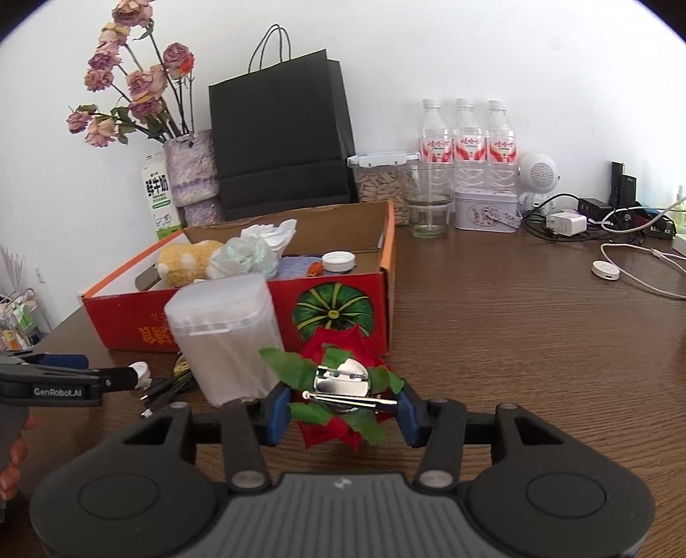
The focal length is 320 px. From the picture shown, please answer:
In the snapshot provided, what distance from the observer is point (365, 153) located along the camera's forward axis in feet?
1.913

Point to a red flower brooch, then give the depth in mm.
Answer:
(343, 386), 128 mm

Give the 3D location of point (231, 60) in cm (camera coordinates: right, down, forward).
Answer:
(-24.9, -55.1, 51.0)

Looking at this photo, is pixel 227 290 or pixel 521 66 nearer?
pixel 227 290

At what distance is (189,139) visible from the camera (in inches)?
20.10

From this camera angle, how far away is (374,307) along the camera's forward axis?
0.219 m

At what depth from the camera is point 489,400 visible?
18.9 centimetres

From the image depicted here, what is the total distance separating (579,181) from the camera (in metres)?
0.494

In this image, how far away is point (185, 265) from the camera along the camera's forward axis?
35.1cm

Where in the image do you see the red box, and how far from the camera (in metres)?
(239, 309), 0.175 metres

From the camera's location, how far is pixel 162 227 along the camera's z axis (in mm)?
647

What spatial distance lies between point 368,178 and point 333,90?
167 mm

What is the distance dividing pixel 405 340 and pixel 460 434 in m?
0.187

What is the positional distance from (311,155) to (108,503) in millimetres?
547

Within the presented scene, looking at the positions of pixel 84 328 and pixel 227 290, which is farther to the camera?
pixel 84 328

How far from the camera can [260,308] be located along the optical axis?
0.184 meters

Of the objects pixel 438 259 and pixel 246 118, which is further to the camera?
pixel 246 118

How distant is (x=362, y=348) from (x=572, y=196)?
59.2 cm

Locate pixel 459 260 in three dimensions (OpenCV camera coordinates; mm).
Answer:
(147, -63, 385)
